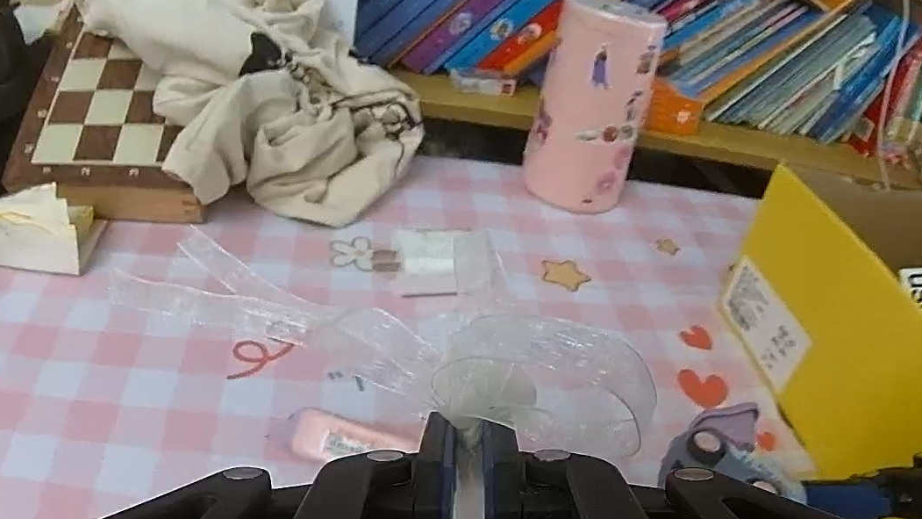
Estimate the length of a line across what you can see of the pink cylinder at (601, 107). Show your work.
Physical span ≈ 8.1 cm
Edge pixels: (542, 92), (643, 118)
Apparent span = sqrt((643 - 542)^2 + (118 - 92)^2) = 104 px
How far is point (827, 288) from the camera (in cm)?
34.3
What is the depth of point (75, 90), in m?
0.397
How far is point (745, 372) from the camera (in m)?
0.400
